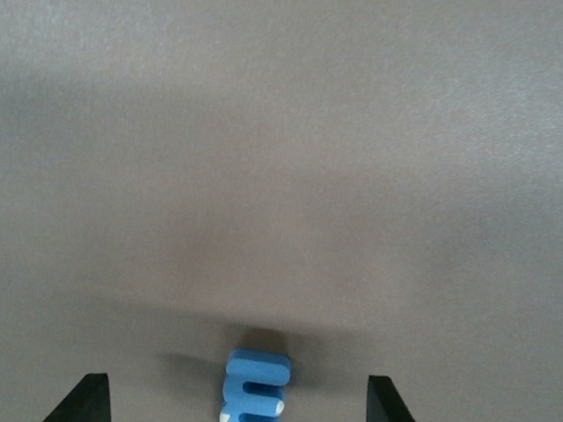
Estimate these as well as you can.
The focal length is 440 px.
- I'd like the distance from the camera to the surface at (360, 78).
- 0.147 metres
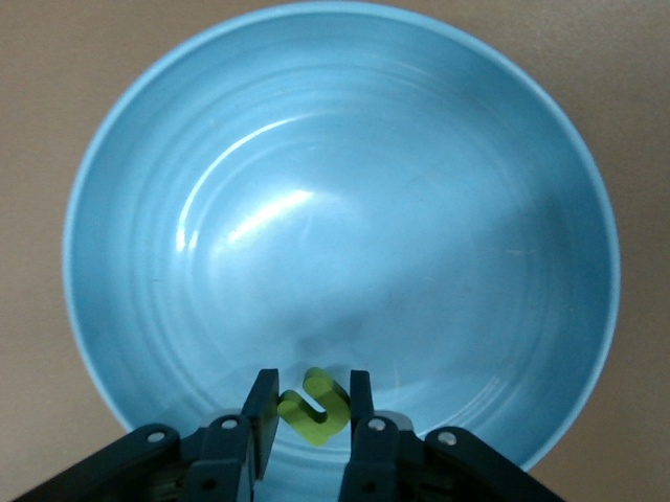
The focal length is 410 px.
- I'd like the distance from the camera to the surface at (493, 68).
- 0.123 metres
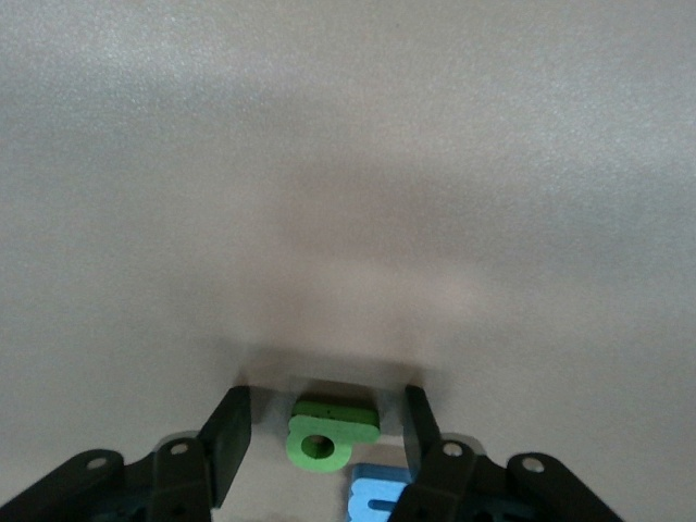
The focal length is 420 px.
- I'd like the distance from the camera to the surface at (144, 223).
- 0.136 metres
